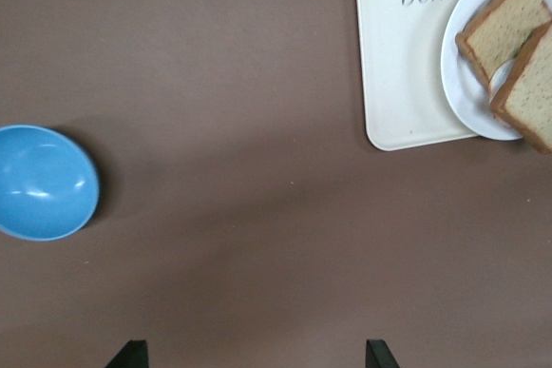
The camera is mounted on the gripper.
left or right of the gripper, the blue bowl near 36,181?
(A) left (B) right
A
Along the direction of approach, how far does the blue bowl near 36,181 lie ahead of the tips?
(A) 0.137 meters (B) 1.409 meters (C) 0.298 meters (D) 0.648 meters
C
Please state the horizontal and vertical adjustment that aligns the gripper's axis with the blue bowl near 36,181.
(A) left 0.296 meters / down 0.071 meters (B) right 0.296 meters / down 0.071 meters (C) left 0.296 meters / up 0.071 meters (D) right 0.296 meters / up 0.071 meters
C
